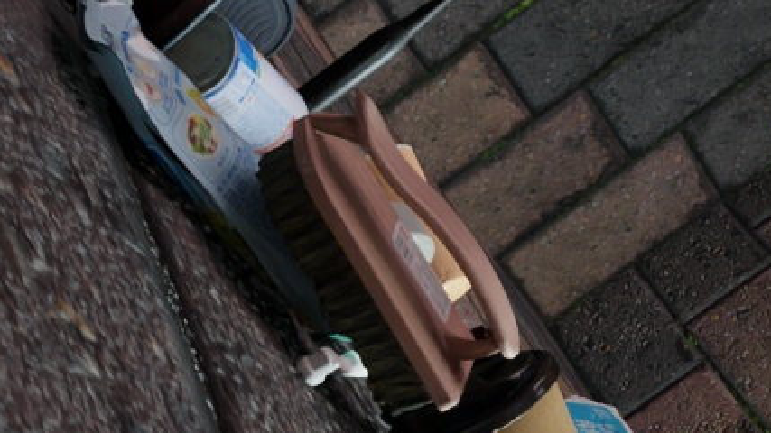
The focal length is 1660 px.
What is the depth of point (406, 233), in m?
0.725
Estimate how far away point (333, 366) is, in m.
0.808
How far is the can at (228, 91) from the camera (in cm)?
96.0
